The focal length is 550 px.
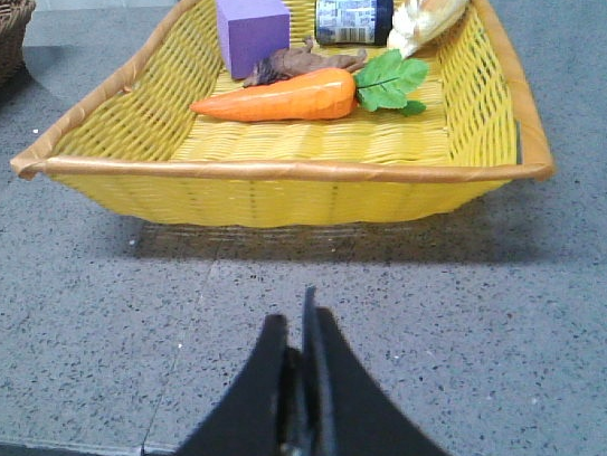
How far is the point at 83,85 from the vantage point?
57.4 centimetres

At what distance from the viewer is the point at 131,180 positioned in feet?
0.98

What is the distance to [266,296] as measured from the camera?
1.063 feet

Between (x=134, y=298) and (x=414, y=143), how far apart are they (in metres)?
0.23

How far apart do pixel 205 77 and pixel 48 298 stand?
269mm

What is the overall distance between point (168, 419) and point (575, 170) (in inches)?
12.39

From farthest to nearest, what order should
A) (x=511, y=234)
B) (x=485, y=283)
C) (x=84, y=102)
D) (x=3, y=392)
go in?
(x=84, y=102) > (x=511, y=234) > (x=485, y=283) > (x=3, y=392)

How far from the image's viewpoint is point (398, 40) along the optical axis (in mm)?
520

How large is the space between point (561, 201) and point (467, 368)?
0.15m

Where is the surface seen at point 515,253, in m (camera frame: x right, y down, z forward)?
(0.127, 0.015, 0.336)

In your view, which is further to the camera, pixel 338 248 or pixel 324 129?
pixel 324 129

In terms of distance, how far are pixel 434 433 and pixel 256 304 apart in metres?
0.12

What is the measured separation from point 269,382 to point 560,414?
217 mm

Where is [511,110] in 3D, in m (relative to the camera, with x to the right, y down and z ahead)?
(0.124, -0.071, 0.331)

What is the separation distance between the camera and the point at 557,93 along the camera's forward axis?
48.1 cm

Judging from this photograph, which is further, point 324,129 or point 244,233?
point 324,129

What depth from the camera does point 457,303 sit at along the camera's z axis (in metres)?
0.31

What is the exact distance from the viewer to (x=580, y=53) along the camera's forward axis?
541 mm

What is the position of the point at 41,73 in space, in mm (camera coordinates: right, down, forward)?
(-293, -173, 607)

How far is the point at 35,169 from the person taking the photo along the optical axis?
0.30 metres

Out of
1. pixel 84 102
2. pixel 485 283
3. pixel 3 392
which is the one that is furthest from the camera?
pixel 84 102

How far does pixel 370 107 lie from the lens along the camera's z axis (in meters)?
0.44
